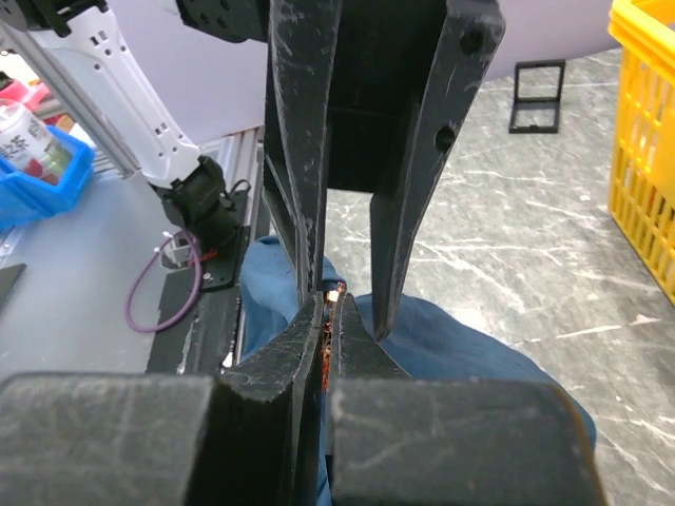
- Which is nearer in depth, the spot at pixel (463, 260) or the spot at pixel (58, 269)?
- That would be the spot at pixel (463, 260).
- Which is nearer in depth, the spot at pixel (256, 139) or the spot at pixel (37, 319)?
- That would be the spot at pixel (37, 319).
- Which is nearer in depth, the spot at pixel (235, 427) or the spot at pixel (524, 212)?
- That would be the spot at pixel (235, 427).
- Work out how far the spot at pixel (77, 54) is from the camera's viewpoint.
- It's roughly 15.4 in from the lens.
